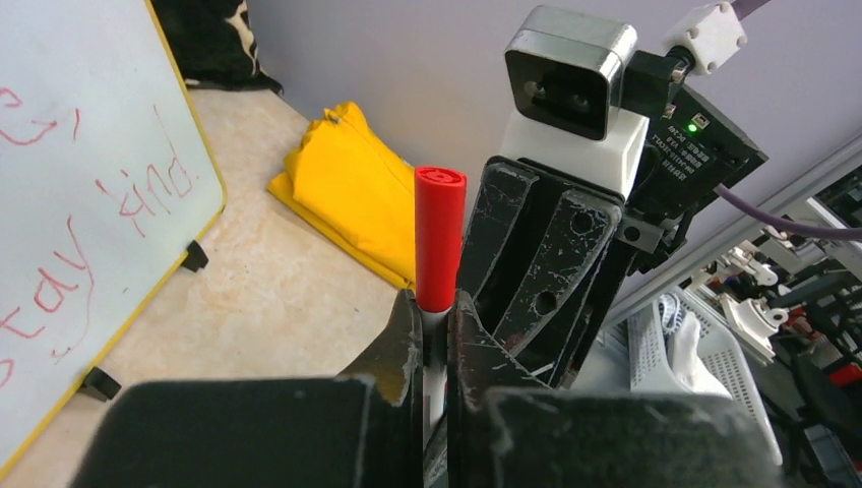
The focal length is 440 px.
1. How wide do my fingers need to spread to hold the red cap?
Approx. 0.4 inches.
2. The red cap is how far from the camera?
Approx. 3.9 inches.
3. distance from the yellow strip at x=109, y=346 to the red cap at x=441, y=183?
Approx. 15.5 inches.
